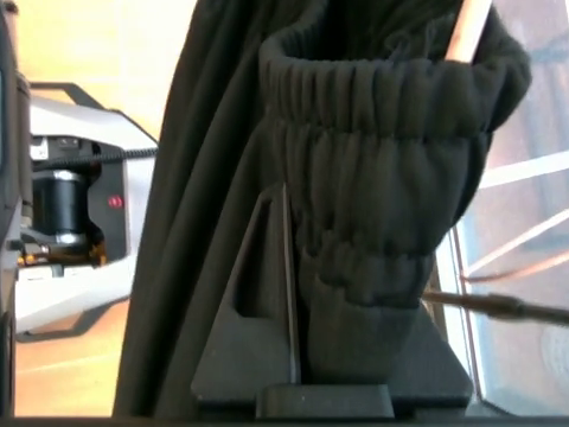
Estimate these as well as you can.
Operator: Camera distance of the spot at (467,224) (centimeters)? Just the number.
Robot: 129
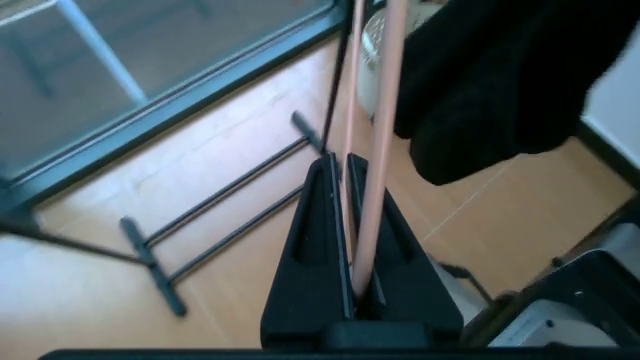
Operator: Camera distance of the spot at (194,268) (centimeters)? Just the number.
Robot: 111
